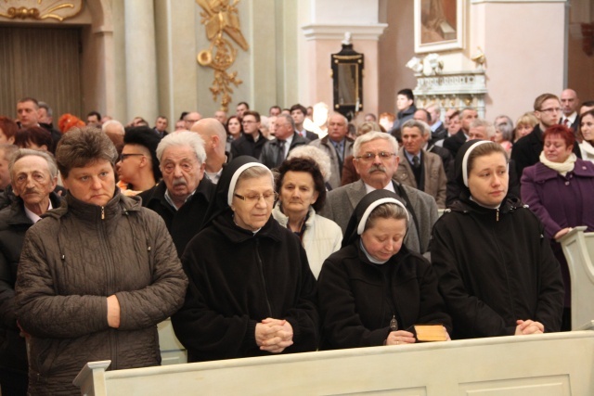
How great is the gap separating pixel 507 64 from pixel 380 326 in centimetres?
1076

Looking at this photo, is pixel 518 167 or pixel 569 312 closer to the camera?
pixel 569 312

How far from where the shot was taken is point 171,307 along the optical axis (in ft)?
11.9

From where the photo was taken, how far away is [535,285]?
14.0 feet

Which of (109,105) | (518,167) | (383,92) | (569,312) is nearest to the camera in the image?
(569,312)

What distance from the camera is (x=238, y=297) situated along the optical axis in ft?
12.7

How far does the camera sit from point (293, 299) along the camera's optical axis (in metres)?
3.96

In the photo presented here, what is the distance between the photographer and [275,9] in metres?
17.8

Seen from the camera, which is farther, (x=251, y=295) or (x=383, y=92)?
(x=383, y=92)

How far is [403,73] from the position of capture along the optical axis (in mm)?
20812

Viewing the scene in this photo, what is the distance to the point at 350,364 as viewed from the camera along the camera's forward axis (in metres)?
3.35

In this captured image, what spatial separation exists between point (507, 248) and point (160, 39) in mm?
13719

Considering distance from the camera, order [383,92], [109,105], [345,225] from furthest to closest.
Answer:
1. [383,92]
2. [109,105]
3. [345,225]

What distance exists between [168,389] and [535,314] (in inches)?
76.5

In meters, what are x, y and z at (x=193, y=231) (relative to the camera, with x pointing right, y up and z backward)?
(-0.58, -0.19, -4.97)

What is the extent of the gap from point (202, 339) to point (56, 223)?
800 millimetres

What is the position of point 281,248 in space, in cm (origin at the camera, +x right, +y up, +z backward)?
(-7, -23, -396)

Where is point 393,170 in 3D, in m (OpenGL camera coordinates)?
(0.61, 0.17, -5.52)

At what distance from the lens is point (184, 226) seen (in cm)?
498

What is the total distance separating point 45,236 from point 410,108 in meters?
9.41

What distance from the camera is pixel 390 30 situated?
69.3 ft

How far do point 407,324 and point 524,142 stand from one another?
4.84m
